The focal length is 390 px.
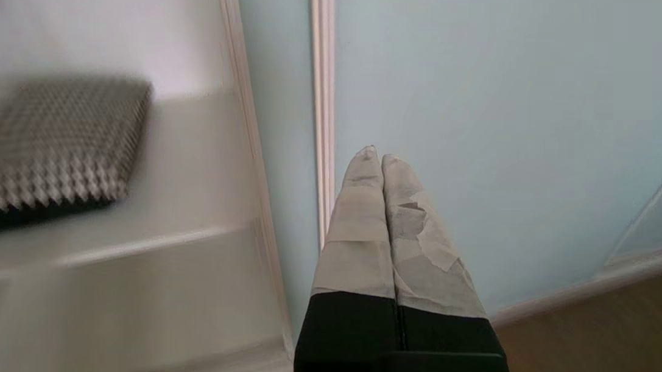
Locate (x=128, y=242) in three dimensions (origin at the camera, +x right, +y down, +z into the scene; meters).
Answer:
(-0.348, 0.097, 0.680)

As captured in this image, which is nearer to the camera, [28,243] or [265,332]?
[28,243]

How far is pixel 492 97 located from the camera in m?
0.562

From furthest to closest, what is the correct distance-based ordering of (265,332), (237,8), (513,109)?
(265,332), (513,109), (237,8)

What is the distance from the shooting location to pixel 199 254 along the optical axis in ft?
3.976

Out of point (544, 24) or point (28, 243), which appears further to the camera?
point (28, 243)

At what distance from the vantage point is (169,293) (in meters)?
1.121

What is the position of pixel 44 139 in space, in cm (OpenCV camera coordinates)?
(-49.8, -8.0, 68.8)

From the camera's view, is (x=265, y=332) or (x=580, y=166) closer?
(x=580, y=166)

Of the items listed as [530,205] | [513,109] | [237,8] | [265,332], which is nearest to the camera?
[237,8]

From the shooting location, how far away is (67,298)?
1105 mm

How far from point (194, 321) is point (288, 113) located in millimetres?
776

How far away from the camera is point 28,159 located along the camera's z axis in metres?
0.656

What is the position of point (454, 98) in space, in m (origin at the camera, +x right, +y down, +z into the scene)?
(0.172, -0.123, 0.545)

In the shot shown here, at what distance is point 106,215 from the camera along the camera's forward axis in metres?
0.720

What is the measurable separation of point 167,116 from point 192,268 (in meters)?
0.468

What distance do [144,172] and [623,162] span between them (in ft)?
3.169

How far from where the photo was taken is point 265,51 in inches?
18.09

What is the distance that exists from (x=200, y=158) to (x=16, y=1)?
1.481 feet

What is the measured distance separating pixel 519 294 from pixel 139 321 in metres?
1.025

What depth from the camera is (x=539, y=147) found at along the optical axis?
2.170ft

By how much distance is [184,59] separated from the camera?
927 mm

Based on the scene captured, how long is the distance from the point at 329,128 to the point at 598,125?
1.601ft
